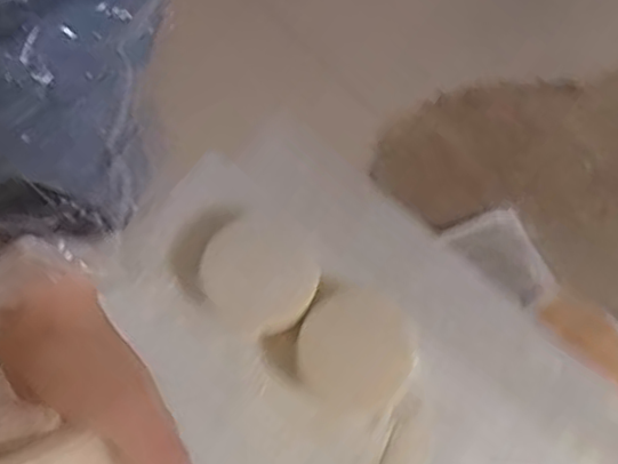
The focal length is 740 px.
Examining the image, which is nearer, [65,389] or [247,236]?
[65,389]

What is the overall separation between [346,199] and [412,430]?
0.142 meters

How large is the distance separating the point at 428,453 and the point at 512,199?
88.3cm

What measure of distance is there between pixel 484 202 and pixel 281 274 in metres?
0.862

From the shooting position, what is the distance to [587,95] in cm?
132.0

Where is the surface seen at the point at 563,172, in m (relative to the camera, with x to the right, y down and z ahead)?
(0.435, -0.103, 1.270)

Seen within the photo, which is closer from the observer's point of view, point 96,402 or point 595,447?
point 96,402

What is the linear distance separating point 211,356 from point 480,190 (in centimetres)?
89.9

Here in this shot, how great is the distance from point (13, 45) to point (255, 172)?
18.1 cm

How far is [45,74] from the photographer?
305 mm

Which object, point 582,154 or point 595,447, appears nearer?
point 595,447

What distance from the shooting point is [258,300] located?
0.443 meters

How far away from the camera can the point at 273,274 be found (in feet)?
1.461

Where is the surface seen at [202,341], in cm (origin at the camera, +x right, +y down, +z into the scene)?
(-6.2, 6.4, 43.8)

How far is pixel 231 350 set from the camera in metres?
0.438

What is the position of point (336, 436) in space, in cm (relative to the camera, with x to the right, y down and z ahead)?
(1.6, 11.7, 43.0)

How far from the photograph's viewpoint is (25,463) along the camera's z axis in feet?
0.947

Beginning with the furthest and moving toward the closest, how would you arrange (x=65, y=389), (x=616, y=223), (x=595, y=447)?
(x=616, y=223) → (x=595, y=447) → (x=65, y=389)

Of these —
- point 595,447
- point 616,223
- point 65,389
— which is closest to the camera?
point 65,389

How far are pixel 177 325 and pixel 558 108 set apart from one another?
1.051 meters

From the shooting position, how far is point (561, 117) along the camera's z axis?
4.277ft

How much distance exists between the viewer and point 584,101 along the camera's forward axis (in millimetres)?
1314

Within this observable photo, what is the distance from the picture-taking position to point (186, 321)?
43.9cm
